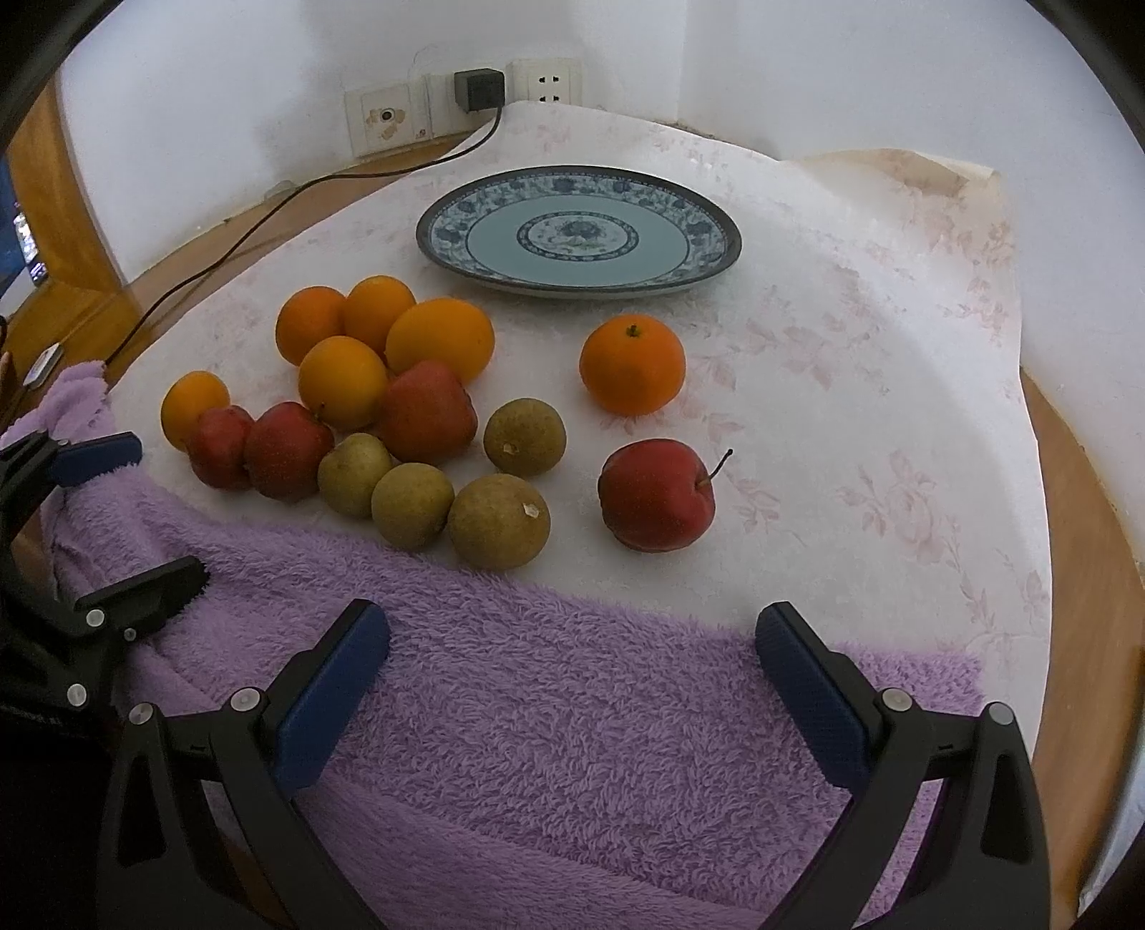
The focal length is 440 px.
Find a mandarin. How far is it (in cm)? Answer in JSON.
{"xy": [632, 364], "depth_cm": 13.4}
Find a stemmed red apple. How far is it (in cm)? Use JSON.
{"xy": [655, 494], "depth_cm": 10.7}
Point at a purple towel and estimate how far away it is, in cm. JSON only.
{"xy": [572, 716], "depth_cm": 9.5}
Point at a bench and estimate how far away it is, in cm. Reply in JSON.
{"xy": [859, 371], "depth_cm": 17.4}
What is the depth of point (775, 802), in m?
0.079
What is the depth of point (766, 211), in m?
0.273
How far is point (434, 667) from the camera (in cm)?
10.1
